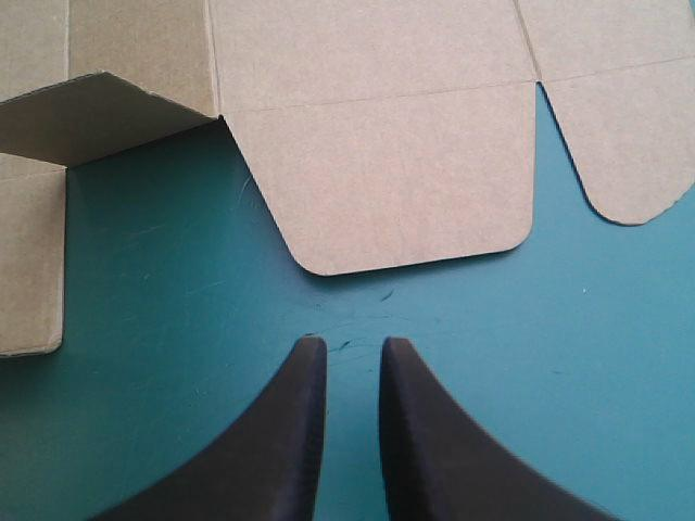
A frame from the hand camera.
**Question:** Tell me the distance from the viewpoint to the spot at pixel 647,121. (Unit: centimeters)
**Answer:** 29.4 cm.

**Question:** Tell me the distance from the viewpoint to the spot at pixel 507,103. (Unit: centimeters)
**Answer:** 30.2 cm.

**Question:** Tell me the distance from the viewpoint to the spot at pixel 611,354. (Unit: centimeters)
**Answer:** 25.5 cm.

